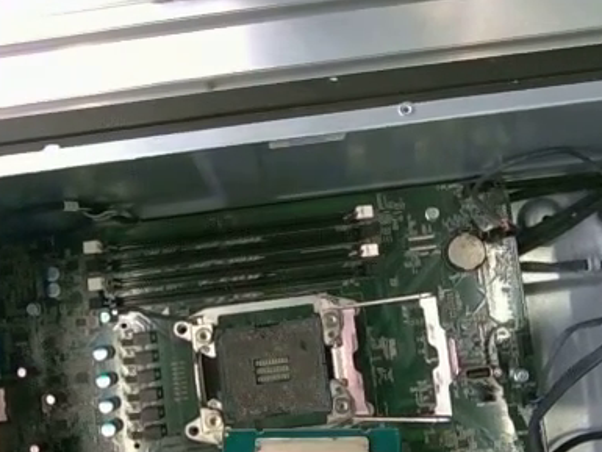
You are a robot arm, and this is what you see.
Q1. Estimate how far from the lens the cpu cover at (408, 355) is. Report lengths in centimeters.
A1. 33.9

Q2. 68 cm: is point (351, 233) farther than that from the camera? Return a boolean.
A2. false

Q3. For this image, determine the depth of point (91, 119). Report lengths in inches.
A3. 7.9

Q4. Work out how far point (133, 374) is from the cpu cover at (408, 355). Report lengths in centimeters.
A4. 15.1

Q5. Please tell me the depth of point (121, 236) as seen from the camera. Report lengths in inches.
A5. 13.5

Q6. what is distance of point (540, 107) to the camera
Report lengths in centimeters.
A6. 20.7

